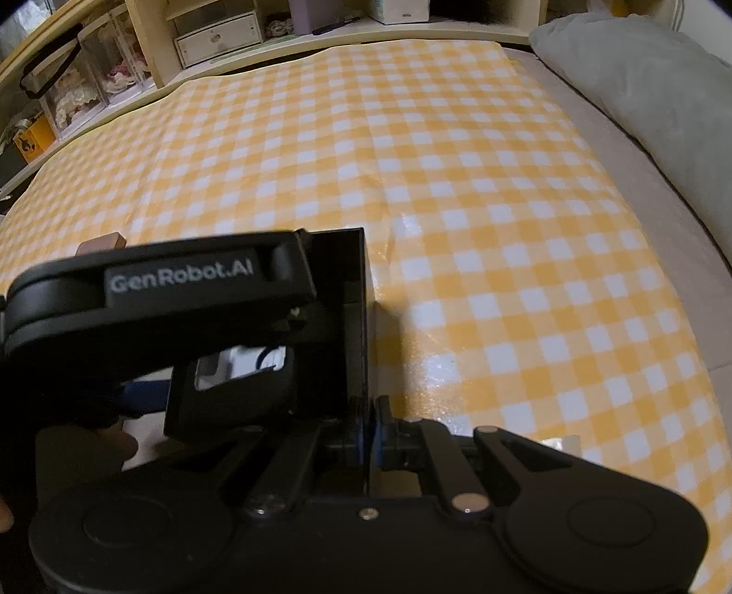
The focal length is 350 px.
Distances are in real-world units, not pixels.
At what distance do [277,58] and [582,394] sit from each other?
2.039ft

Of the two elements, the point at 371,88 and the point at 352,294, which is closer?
the point at 352,294

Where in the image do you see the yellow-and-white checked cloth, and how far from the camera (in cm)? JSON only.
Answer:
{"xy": [504, 227], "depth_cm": 25.2}

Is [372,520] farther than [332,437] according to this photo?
No

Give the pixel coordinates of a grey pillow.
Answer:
(644, 74)

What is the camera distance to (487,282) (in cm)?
22.9

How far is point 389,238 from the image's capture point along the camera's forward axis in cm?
25.8

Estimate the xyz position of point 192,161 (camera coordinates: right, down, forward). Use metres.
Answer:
(-0.204, -0.162, 0.353)

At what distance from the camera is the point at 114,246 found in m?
0.284

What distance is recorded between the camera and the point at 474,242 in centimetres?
24.8

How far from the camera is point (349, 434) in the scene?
0.094 metres

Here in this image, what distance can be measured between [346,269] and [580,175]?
0.269m

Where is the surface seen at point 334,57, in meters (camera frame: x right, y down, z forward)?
(-0.049, -0.365, 0.433)

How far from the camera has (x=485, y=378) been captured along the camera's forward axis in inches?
7.59

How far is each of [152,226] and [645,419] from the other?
45.5 centimetres

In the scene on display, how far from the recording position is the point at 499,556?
39 mm

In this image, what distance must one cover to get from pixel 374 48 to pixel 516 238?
40.9cm

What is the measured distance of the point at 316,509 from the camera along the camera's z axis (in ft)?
0.170

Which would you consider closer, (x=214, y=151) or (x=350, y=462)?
(x=350, y=462)
